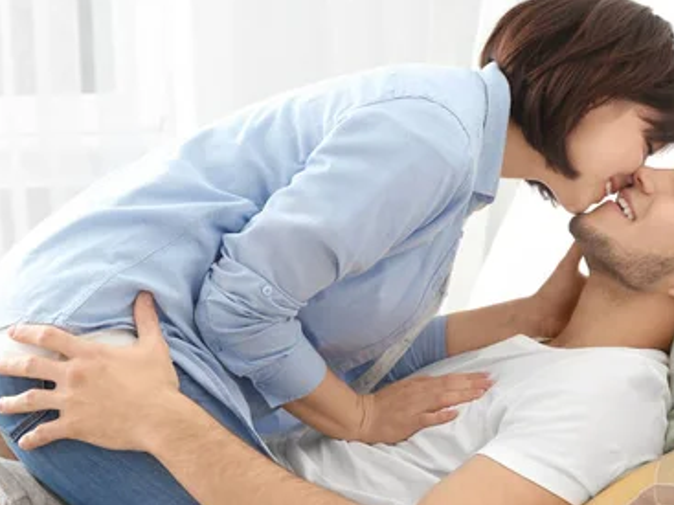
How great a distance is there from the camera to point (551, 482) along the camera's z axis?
1.23 meters

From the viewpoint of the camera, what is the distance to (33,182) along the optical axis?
9.82ft

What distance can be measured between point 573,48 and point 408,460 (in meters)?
0.52

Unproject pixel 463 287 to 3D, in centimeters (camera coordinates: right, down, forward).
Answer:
(26, 7, 247)

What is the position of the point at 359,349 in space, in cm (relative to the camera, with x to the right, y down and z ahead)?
(3, 12, 151)

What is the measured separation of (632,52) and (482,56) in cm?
22

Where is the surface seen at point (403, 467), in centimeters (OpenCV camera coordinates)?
(8, 25, 141)

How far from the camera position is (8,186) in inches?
117

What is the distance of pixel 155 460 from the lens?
50.7 inches

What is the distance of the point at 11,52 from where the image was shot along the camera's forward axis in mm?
2967

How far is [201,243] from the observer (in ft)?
4.43

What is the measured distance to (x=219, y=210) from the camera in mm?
1352

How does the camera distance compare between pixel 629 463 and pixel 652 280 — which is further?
pixel 652 280

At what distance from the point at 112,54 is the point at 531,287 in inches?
59.9

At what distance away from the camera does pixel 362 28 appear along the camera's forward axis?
120 inches

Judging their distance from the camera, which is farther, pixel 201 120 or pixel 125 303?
pixel 201 120

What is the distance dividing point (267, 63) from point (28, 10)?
1.91 ft

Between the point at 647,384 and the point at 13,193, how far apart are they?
2008 mm

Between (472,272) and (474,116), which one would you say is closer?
(474,116)

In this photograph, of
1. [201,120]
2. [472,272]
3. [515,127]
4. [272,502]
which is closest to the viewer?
[272,502]

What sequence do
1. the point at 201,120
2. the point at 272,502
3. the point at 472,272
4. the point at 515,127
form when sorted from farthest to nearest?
1. the point at 201,120
2. the point at 472,272
3. the point at 515,127
4. the point at 272,502

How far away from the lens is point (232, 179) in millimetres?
1399

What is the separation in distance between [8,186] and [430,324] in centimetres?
157
